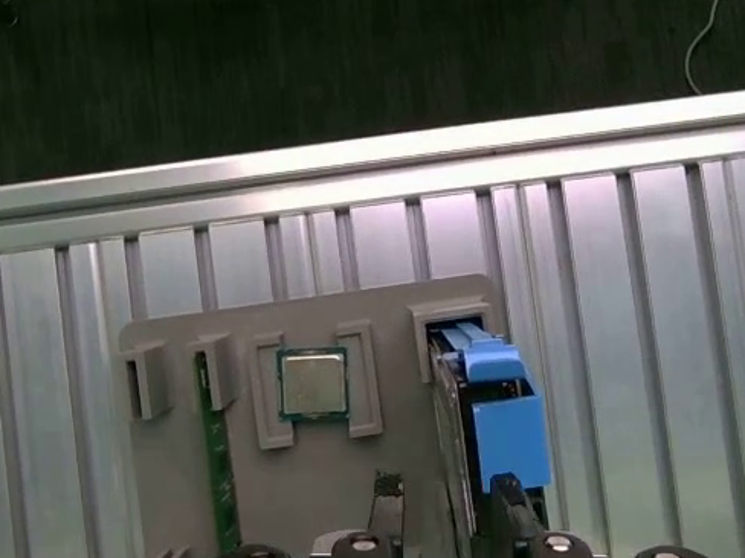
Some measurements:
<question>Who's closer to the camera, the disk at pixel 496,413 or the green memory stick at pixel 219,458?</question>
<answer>disk</answer>
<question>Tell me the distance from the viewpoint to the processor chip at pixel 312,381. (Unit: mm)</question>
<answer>310</answer>
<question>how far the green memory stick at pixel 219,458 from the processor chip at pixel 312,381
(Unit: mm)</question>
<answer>60</answer>
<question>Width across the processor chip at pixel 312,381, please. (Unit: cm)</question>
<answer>3.5</answer>
